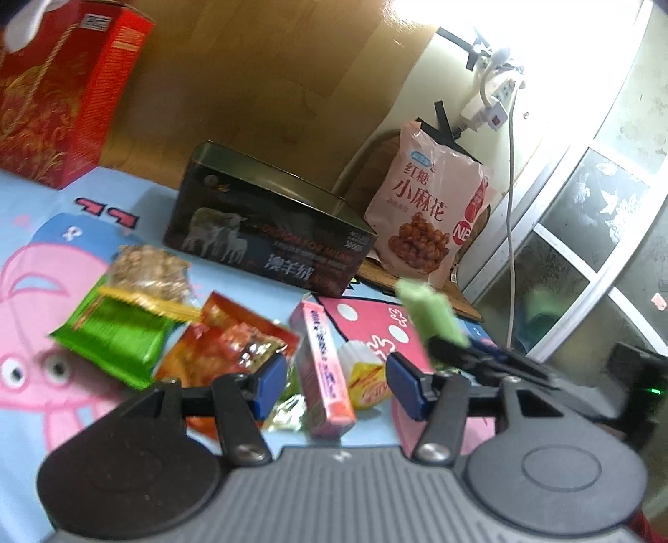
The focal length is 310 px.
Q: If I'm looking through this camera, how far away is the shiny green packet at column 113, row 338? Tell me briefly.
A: It's roughly 131 mm from the lens.
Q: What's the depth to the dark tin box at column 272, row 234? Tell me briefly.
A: Around 278 mm.
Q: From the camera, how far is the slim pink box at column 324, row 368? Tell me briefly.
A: Roughly 210 mm.
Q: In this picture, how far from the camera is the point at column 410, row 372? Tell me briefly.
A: I'd estimate 116 mm.
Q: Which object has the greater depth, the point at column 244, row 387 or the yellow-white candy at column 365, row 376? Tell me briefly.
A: The yellow-white candy at column 365, row 376 is the more distant one.
